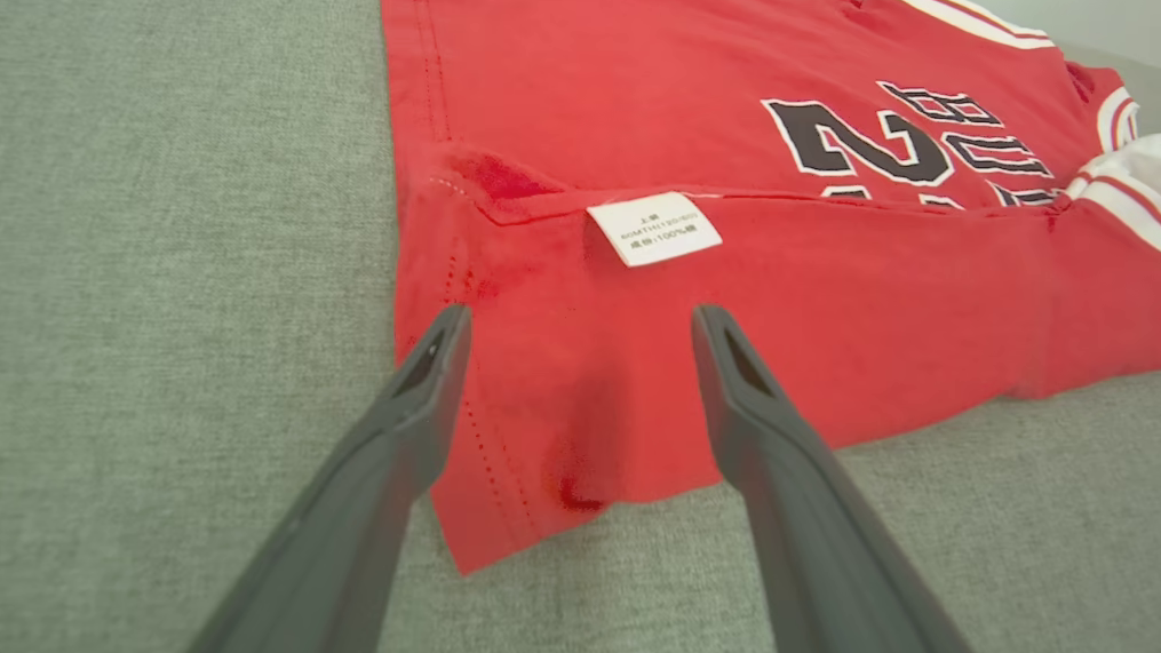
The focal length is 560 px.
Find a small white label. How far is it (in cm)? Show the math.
Position in the image: (654, 227)
Edge pixels: (608, 237), (706, 219)
Span in pixels = √((706 − 608)² + (237 − 219)²) = 100 px
Real span ≈ 2.7 cm
Depth = focal length × real span / span in pixels = 560 × 2.7 / 100 = 15.1 cm
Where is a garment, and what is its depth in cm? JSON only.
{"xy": [975, 253], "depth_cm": 19.2}
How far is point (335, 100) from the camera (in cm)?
17.3
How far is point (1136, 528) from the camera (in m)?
0.17
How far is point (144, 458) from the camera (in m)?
0.12
